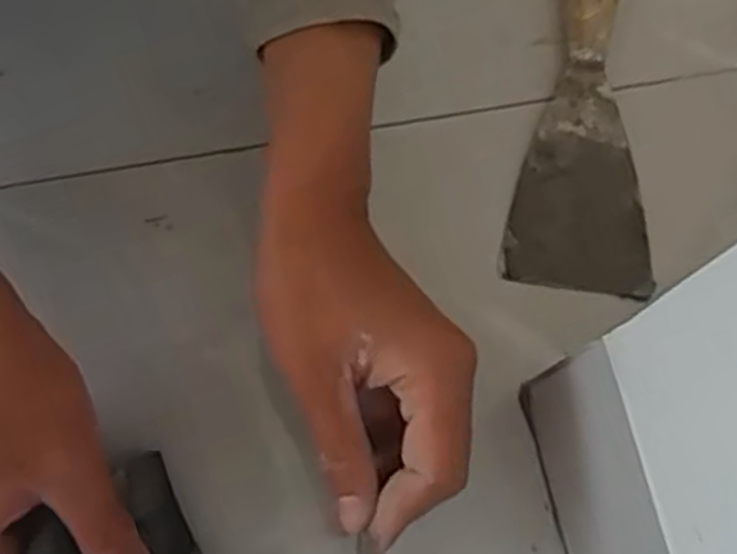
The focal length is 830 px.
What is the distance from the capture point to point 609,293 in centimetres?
41.1

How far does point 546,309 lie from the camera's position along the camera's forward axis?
0.407 metres

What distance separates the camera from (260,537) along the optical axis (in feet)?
1.206

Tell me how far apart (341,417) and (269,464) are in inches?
3.22

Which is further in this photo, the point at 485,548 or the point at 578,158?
the point at 578,158

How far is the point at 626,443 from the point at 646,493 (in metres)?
0.018

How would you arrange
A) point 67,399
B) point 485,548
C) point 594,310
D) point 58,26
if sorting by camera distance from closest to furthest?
point 67,399 < point 485,548 < point 594,310 < point 58,26

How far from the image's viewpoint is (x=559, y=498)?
369 millimetres

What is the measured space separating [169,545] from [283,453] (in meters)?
0.075

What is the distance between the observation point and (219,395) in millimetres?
388

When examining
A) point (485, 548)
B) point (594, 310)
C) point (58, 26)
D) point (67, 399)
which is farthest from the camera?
point (58, 26)

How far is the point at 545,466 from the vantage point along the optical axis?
37.8 centimetres

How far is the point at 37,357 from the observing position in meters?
0.301

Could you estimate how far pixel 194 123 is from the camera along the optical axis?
0.493 m

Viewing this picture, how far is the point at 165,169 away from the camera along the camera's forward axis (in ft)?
1.354

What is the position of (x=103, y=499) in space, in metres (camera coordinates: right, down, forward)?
(-0.099, 0.083, 0.297)

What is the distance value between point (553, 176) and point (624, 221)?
0.041 meters

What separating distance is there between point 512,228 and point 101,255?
7.89 inches

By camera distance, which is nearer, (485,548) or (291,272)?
(291,272)

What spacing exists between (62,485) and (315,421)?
0.323 ft

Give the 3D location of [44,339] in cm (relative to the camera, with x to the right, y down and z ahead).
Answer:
(-12.5, 2.4, 30.7)

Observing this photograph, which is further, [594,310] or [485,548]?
[594,310]

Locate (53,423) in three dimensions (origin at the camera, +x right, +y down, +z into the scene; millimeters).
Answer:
(-117, 54, 294)
